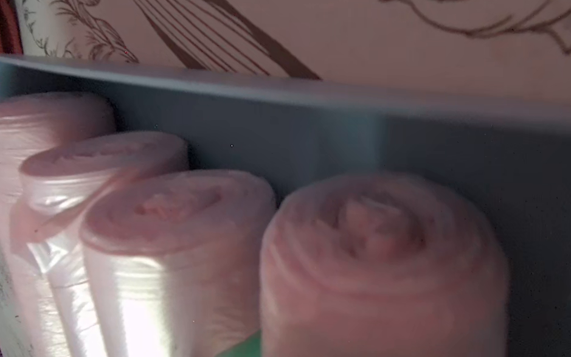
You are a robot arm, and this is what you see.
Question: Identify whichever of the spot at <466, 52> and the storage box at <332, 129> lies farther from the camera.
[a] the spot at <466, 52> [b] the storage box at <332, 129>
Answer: [b] the storage box at <332, 129>

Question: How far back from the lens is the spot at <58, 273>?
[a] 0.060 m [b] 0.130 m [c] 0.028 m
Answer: [b] 0.130 m

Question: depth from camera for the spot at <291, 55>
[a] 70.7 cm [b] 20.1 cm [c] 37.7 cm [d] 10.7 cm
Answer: [d] 10.7 cm

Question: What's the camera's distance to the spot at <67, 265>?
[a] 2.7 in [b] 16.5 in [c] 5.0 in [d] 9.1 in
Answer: [c] 5.0 in

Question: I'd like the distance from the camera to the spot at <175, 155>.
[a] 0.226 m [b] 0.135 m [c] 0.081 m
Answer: [b] 0.135 m

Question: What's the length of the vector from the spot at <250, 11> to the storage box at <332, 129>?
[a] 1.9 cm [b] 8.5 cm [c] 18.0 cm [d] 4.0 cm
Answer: [d] 4.0 cm

